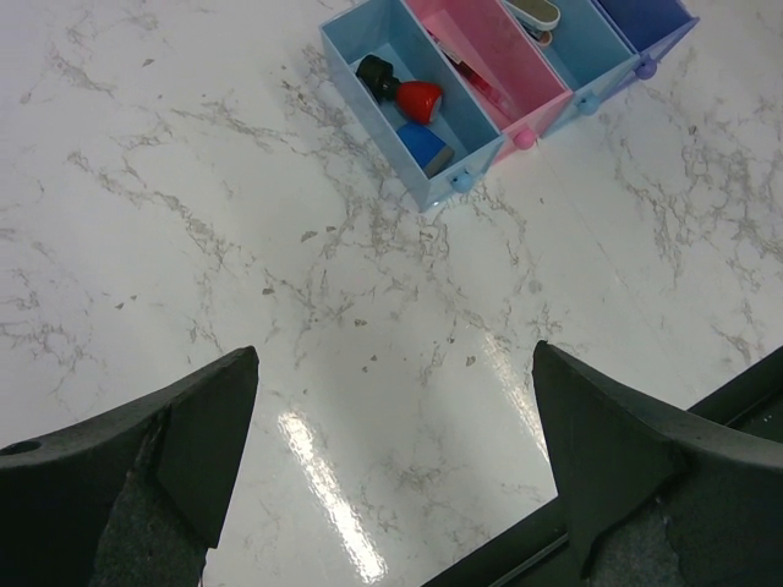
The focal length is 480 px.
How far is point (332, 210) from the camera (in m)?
0.44
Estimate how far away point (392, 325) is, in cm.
42.8
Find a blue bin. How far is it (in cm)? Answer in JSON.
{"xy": [379, 27], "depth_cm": 44.0}
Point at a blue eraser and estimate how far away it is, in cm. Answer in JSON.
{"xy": [425, 146], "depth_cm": 43.2}
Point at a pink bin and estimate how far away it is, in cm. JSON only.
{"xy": [477, 29], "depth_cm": 45.5}
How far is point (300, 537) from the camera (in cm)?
39.1
